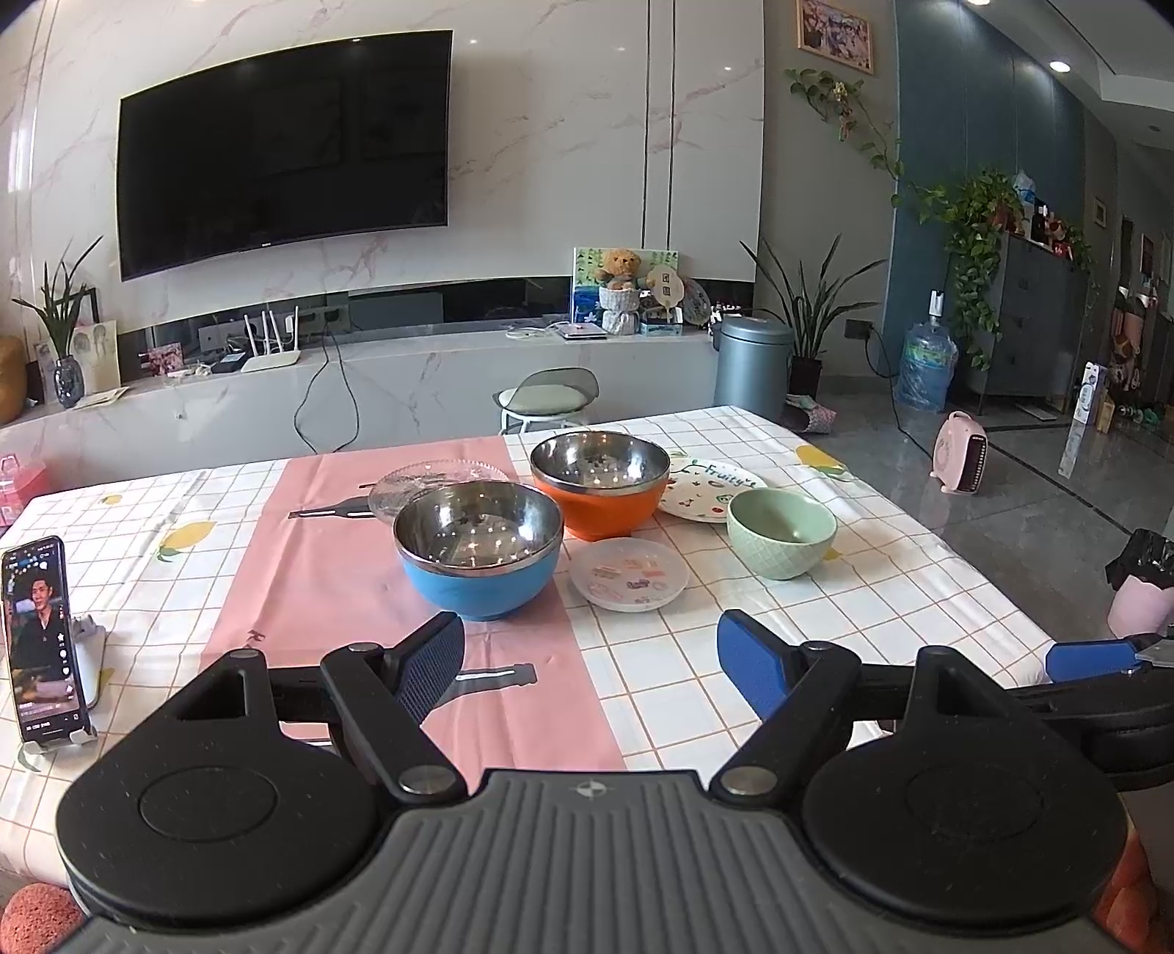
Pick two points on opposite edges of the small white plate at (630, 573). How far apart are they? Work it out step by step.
True size ≈ 9.8 cm
Edge pixels: (569, 575), (689, 575)
Apparent size = 689 - 569 = 120 px
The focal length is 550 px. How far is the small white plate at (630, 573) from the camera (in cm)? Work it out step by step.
Distance = focal length × true size / apparent size = 550 × 9.8 / 120 = 44.9 cm
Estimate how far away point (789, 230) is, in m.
1.933
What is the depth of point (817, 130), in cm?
175.5
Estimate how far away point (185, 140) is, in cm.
113.0
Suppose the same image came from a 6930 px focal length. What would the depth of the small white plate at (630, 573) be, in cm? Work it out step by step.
Distance = focal length × true size / apparent size = 6930 × 9.8 / 120 = 566.0 cm
